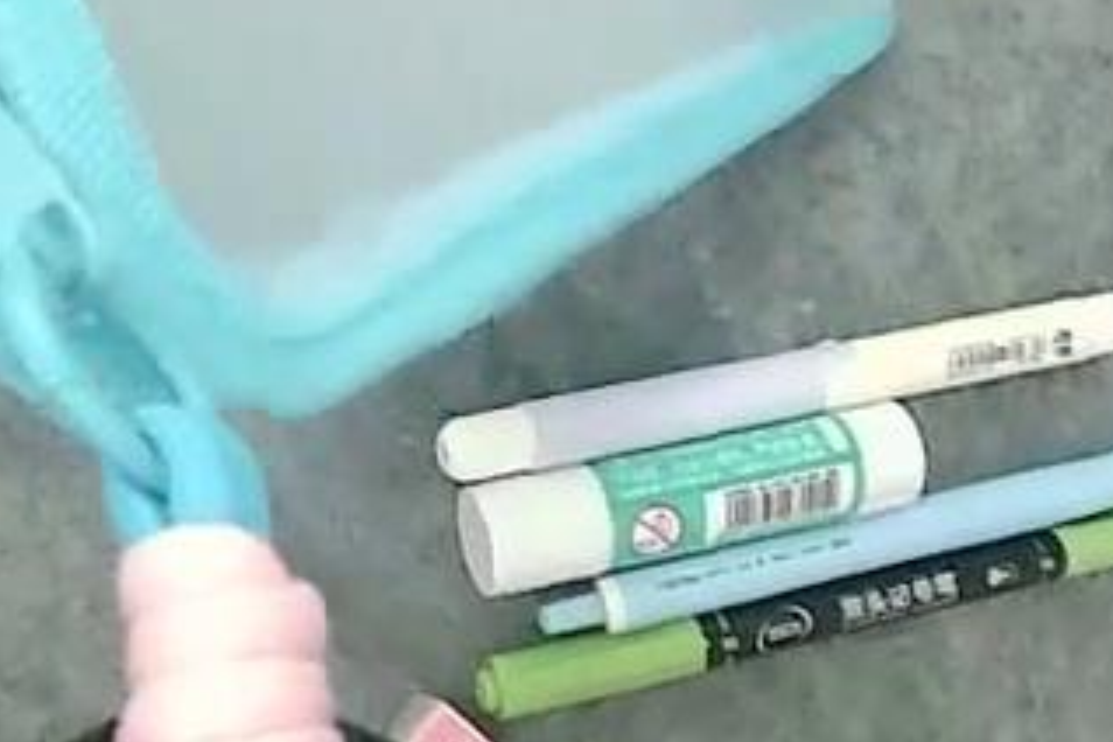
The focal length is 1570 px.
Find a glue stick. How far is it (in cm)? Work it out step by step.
Location: (694, 505)
Edge pixels: (462, 546), (921, 452)
Span in pixels = sqrt((921 - 462)**2 + (546 - 452)**2) = 469 px
Physical span ~ 8.5 cm
Distance from the camera = focal length * physical span / span in pixels = 1570 * 8.5 / 469 = 28.5 cm
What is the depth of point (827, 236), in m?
0.293
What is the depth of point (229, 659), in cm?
12.6
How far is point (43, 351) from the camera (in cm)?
13.9
